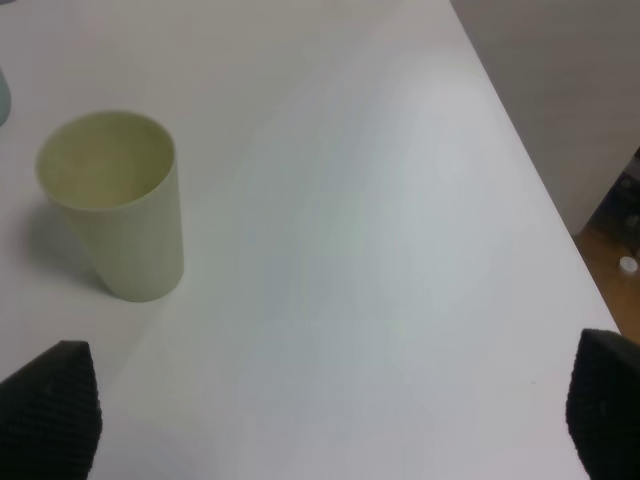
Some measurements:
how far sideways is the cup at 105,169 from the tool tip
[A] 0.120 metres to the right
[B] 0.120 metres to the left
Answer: B
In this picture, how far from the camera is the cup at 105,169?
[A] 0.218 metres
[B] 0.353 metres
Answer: B
